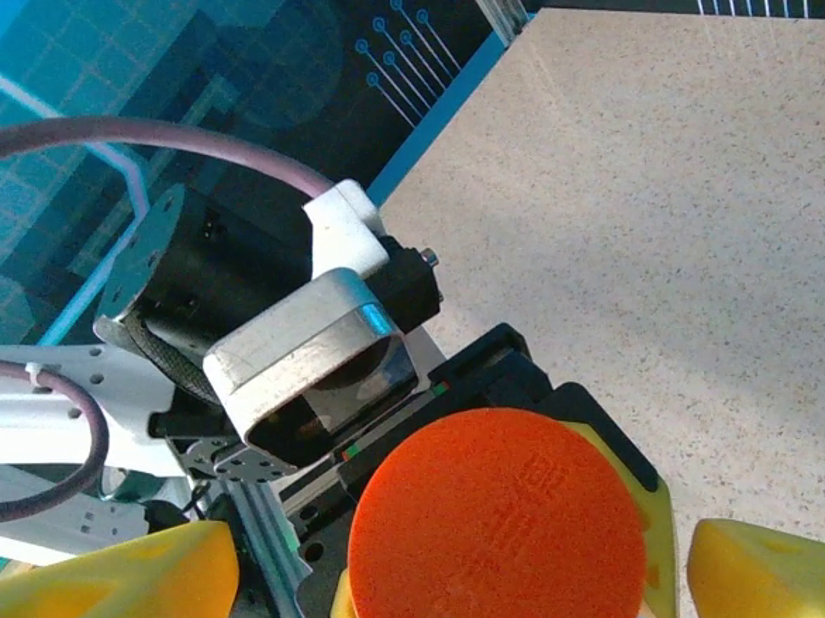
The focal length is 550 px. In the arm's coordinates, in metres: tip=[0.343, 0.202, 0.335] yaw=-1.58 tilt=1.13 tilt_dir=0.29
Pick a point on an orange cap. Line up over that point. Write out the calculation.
Orange cap: pixel (496, 555)
Going straight down, the gripper lands at: (460, 548)
Error right in the picture ≈ 0.009 m
Error up in the picture ≈ -0.003 m
Picture right, in the arm's axes = (cos(yaw), sin(yaw)) = (cos(-1.58), sin(-1.58)) = (-0.009, -1.000)
Picture up, in the arm's axes = (-sin(yaw), cos(yaw)) = (1.000, -0.009)
Move = error right × picture right + error up × picture up = 0.009 × (-0.009, -1.000) + (-0.003) × (1.000, -0.009) = (-0.003, -0.009) m
Goal = tip + move = (0.343, 0.202) + (-0.003, -0.009) = (0.340, 0.193) m
Distance to move = √((-0.003)² + (-0.009)²) = 0.009 m
Lined up before the move (within 0.02 m)? 0.009 < 0.02, so yes
